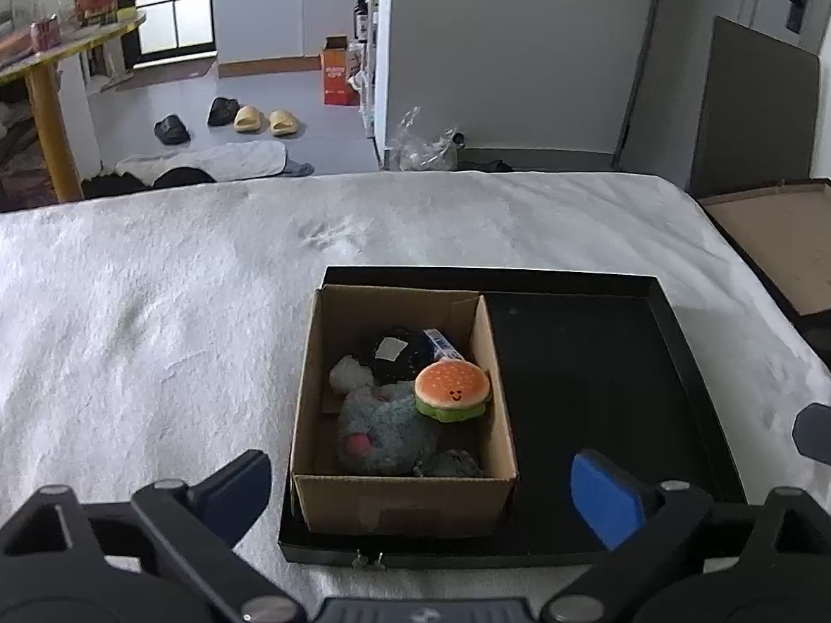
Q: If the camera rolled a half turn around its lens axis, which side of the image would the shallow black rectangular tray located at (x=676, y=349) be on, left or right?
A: left
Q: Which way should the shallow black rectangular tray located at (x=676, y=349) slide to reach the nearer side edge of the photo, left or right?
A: right
